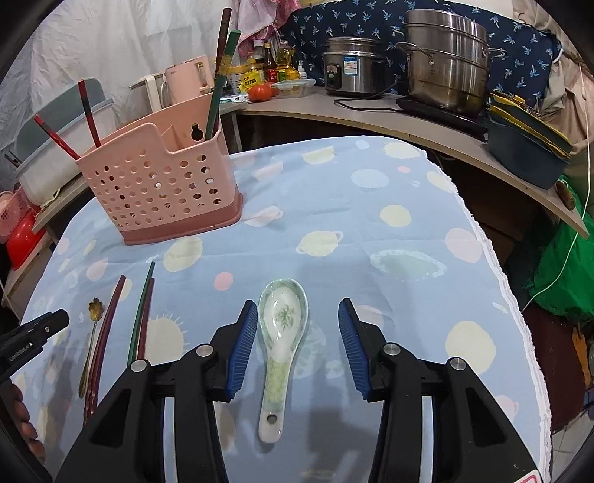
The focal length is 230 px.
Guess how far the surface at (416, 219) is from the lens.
8.9 inches
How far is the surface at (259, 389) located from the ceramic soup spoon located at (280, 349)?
1.3 inches
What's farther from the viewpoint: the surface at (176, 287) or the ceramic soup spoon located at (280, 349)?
the surface at (176, 287)
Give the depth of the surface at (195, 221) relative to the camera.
9.9 inches
